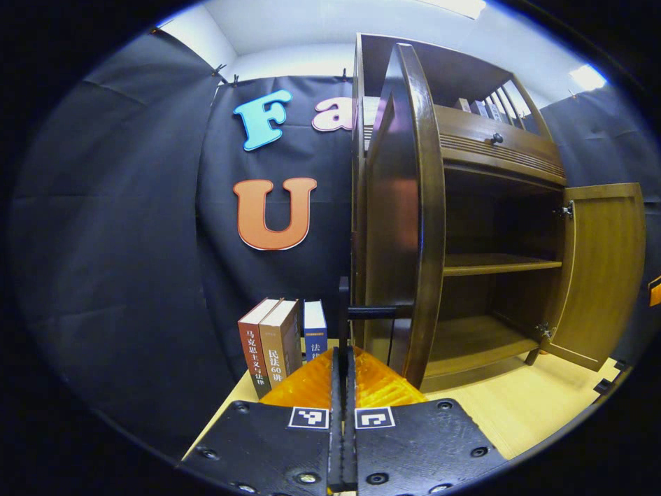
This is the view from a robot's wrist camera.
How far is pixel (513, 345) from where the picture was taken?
Somewhere near 40.3 cm.
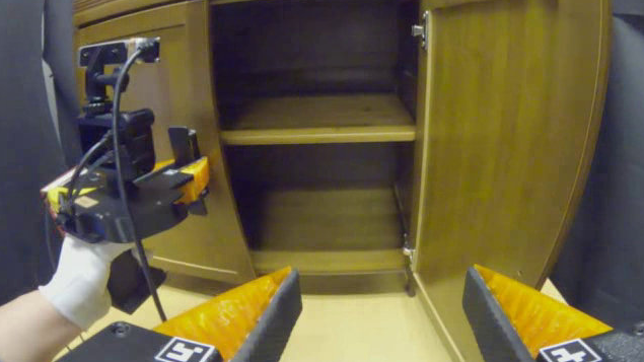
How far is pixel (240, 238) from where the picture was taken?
Somewhere near 47.4 cm.
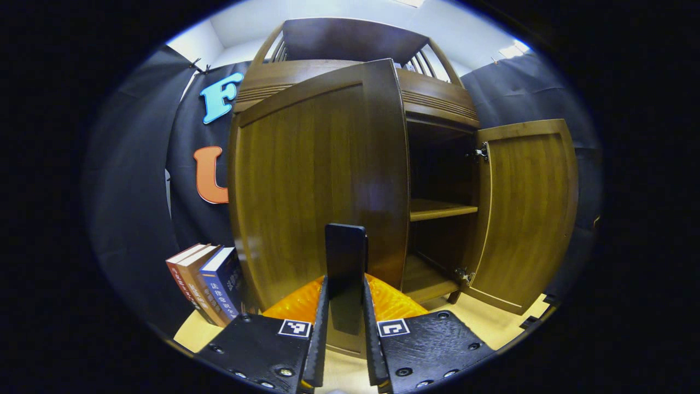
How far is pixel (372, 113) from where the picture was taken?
Somewhere near 12.8 cm.
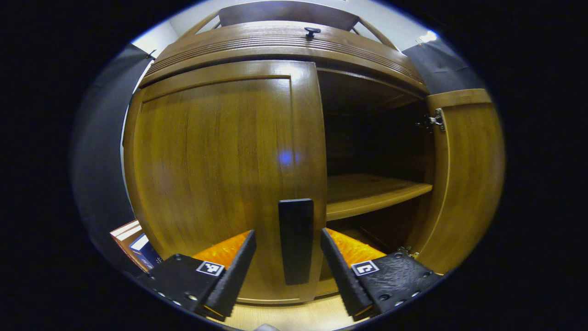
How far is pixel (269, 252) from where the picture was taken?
Somewhere near 14.6 cm.
